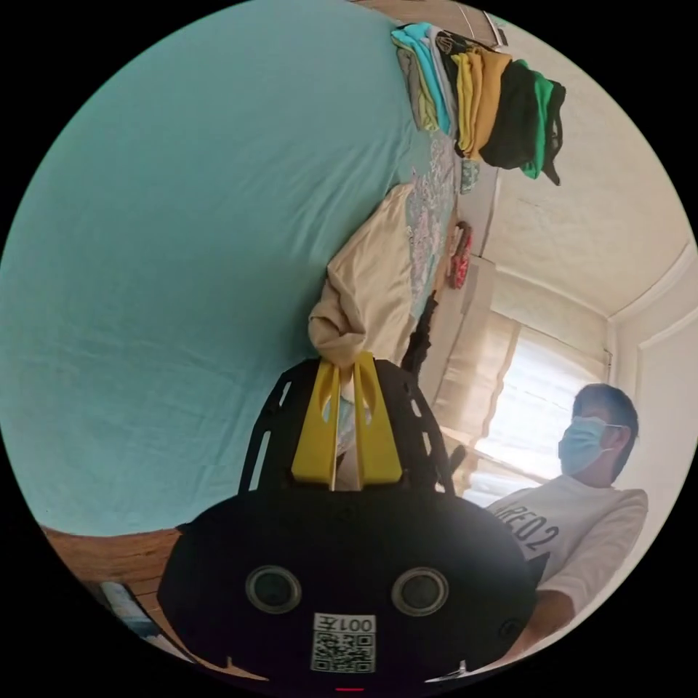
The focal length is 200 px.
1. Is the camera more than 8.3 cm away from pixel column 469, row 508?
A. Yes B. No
B. No
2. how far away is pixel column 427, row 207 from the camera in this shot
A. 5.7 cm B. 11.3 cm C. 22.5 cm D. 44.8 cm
D. 44.8 cm
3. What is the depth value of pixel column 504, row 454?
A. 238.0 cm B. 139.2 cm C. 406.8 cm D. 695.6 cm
B. 139.2 cm
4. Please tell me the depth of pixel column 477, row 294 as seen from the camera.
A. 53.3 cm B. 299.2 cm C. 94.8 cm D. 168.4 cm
D. 168.4 cm
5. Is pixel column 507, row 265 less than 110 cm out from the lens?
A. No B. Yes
A. No
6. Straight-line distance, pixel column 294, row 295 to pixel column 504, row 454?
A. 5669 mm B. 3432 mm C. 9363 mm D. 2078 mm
D. 2078 mm
